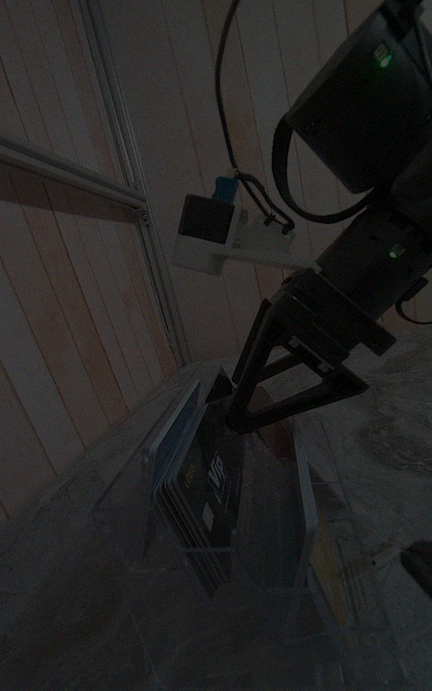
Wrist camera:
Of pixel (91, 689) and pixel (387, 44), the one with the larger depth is pixel (387, 44).
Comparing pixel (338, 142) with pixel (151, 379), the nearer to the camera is pixel (338, 142).
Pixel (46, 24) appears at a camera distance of 0.644 m.
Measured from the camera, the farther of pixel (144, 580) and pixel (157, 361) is pixel (157, 361).
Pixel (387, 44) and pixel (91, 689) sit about 0.334 m from each other.
